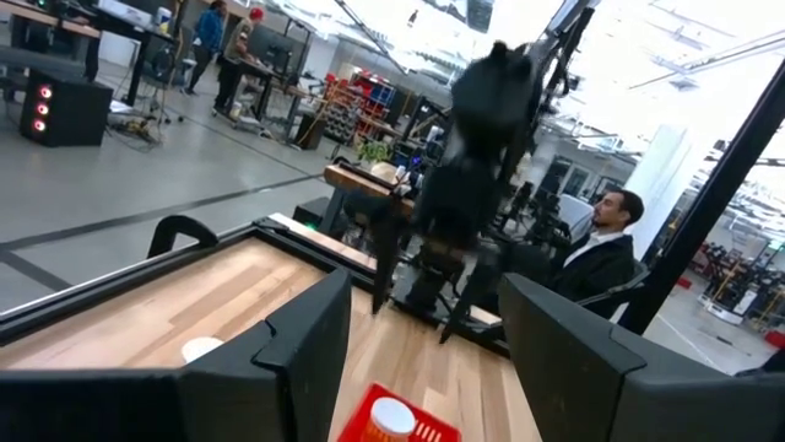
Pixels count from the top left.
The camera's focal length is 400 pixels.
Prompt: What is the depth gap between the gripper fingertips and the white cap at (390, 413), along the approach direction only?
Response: 21.2 centimeters.

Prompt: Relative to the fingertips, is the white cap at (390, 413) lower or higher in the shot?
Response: Lower.

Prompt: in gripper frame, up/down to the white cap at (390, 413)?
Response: Down 25.8 centimeters.

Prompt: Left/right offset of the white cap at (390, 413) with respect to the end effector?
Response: Left 1.5 centimeters.

